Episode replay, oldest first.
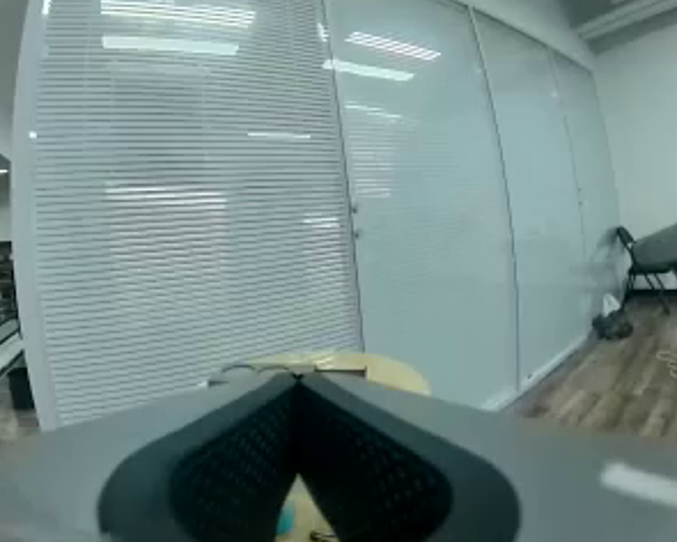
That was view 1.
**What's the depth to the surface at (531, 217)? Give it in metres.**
2.06 m.

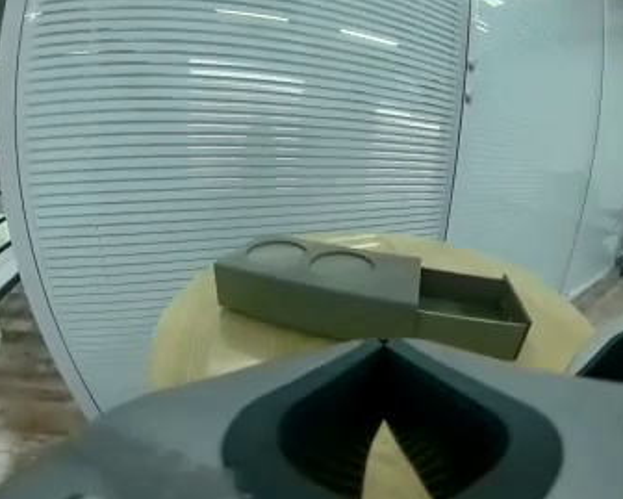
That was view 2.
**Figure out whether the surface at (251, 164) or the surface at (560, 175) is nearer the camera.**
The surface at (251, 164).

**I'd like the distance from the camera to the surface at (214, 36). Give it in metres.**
0.47 m.

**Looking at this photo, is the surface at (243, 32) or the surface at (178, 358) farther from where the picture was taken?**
The surface at (243, 32).

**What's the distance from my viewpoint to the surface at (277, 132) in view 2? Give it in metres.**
0.58 m.

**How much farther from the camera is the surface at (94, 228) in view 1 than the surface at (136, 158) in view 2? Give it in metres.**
0.35 m.

